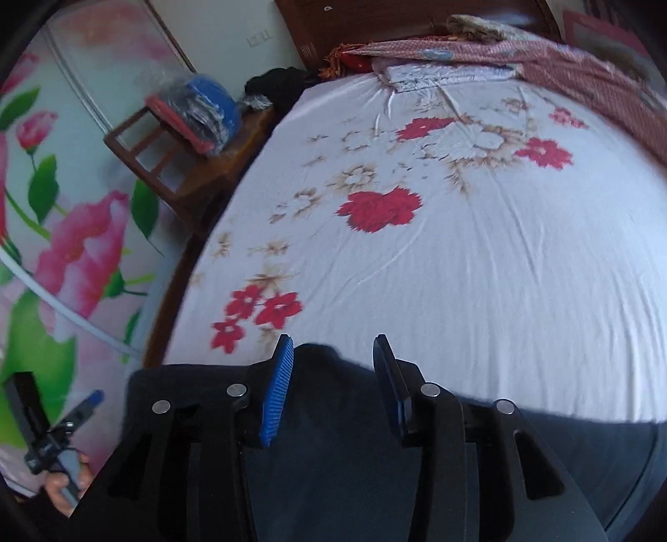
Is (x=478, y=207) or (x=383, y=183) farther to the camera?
(x=383, y=183)

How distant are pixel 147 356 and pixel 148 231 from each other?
0.618 metres

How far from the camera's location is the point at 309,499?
0.462 feet

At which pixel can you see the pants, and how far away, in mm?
[333, 458], 156 mm

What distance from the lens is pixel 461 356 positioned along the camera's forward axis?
0.565 feet

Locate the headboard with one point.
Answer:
(396, 21)

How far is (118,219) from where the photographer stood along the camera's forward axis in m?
0.869

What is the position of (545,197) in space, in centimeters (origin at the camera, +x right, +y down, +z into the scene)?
(24.6, -9.6, 21.3)

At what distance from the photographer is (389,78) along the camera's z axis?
0.596 m

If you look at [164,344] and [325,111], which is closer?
[325,111]

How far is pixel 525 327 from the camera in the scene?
0.529 ft

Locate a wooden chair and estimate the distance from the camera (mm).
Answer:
(166,146), 872 mm

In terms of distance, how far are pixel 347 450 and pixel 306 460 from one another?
34mm

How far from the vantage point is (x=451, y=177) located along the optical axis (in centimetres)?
28.4

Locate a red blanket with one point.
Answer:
(584, 70)

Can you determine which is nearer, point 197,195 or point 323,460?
point 323,460

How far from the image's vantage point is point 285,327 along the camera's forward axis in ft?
0.814

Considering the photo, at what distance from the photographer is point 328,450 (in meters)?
0.160

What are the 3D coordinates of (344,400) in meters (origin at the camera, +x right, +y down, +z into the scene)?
(0.008, 0.089, 0.176)

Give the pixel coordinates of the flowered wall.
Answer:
(62, 249)

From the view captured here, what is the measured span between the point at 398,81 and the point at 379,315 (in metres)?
0.703

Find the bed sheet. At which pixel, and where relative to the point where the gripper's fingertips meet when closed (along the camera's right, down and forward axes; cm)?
(479,271), offset (12.9, -4.4, 7.5)

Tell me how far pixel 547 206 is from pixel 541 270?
0.096 meters
